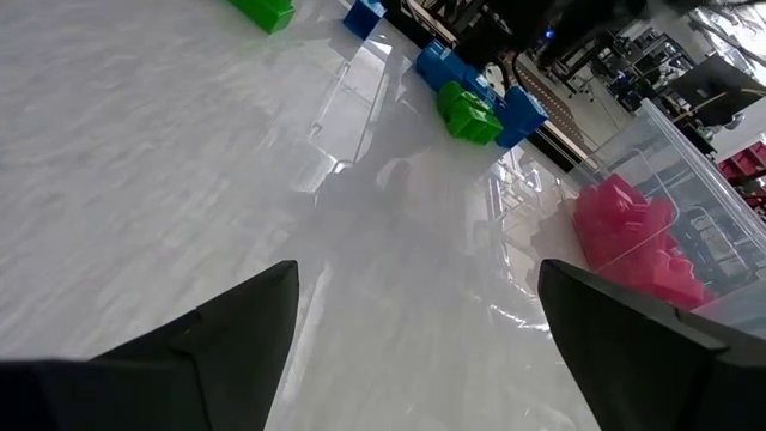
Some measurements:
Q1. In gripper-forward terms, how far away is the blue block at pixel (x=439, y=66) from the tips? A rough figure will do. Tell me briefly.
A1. About 41 centimetres along the axis.

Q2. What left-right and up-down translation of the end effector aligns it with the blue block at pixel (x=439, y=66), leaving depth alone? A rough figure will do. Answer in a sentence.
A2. The move is 6 centimetres right and 6 centimetres up.

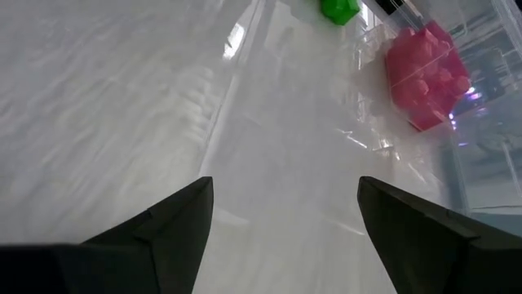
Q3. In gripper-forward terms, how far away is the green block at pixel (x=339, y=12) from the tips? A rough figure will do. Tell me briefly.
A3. About 30 centimetres along the axis.

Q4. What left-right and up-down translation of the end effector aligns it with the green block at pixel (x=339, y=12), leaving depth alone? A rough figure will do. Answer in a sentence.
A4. The move is 10 centimetres right and 10 centimetres up.

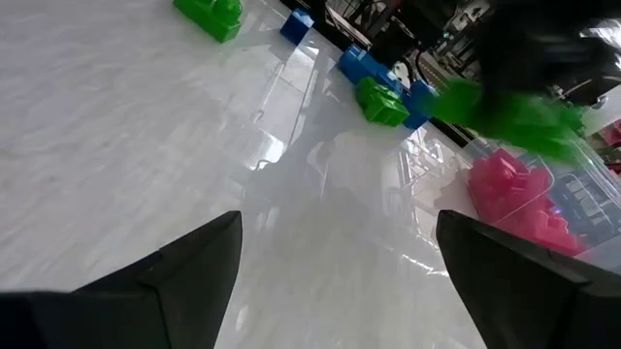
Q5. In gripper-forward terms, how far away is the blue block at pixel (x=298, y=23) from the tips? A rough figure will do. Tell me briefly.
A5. About 38 centimetres along the axis.

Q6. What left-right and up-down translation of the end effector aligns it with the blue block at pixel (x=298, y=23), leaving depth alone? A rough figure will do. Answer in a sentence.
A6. The move is 2 centimetres left and 10 centimetres up.

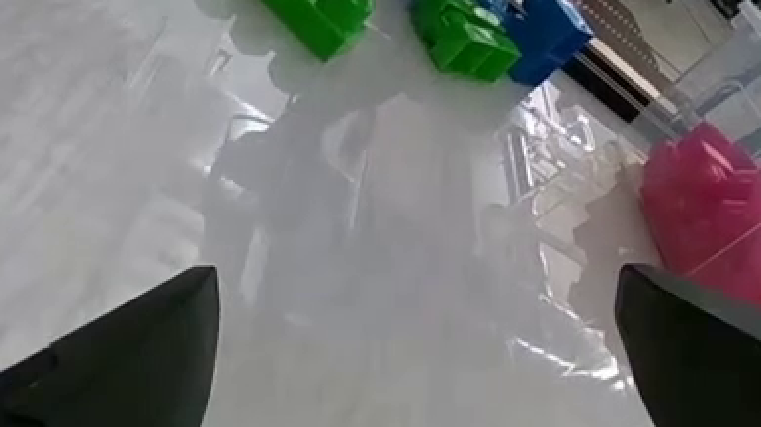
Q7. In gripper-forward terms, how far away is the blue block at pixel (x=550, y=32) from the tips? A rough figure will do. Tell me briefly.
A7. About 41 centimetres along the axis.

